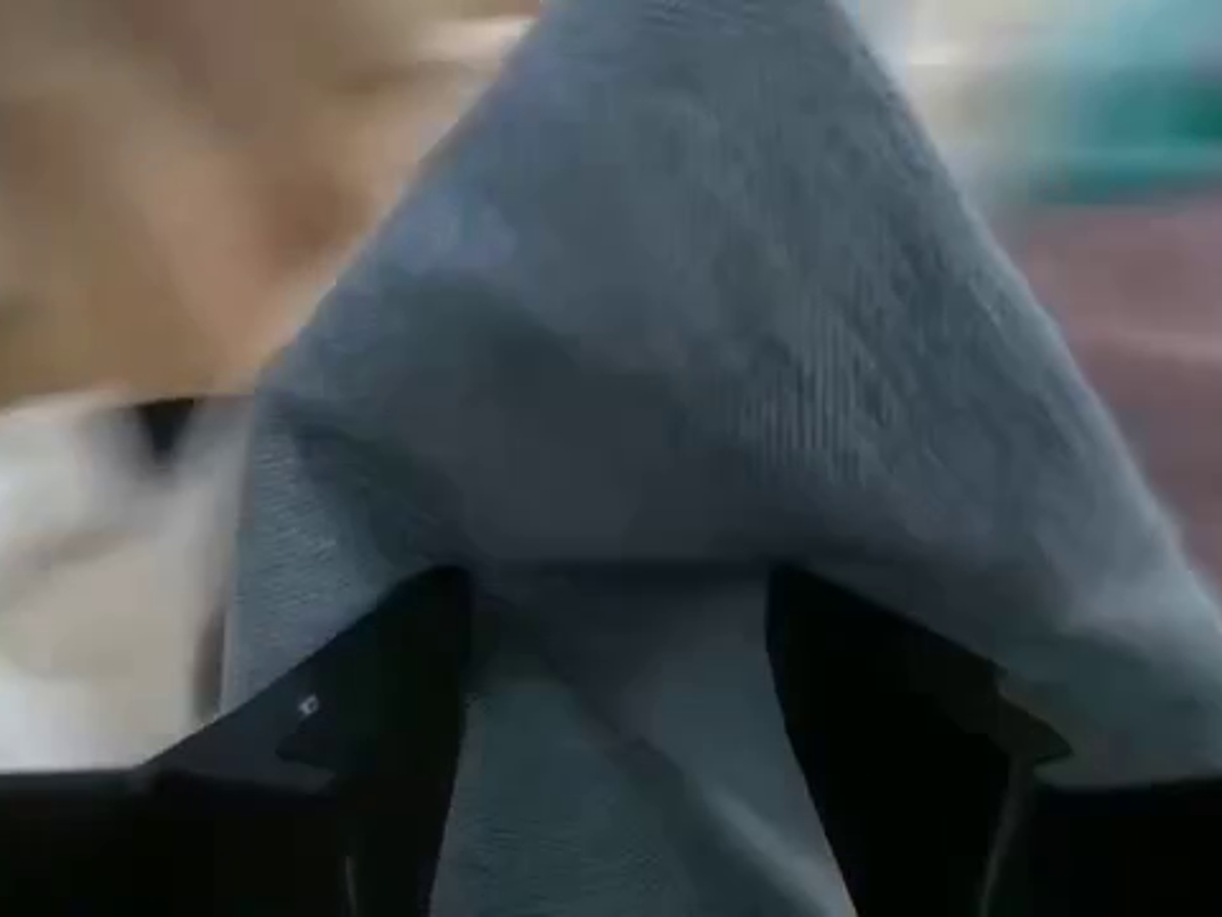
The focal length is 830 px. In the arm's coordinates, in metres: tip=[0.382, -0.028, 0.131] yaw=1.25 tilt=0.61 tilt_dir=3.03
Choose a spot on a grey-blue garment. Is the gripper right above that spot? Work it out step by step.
Grey-blue garment: pixel (668, 383)
Going straight down, the gripper lands at: (636, 598)
Offset right in the picture ≈ 0.004 m
Offset up in the picture ≈ 0.021 m
Picture right, in the arm's axes = (cos(yaw), sin(yaw)) = (cos(1.25), sin(1.25)) = (0.315, 0.949)
Picture up, in the arm's axes = (-sin(yaw), cos(yaw)) = (-0.949, 0.315)
Move = offset right × picture right + offset up × picture up = 0.004 × (0.315, 0.949) + 0.021 × (-0.949, 0.315) = (-0.019, 0.010) m
Target = tip + move = (0.382, -0.028) + (-0.019, 0.010) = (0.363, -0.018) m
Distance to move = √((-0.019)² + 0.010²) = 0.021 m
Lined up (within 0.02 m)? 0.021 ≥ 0.02, so no
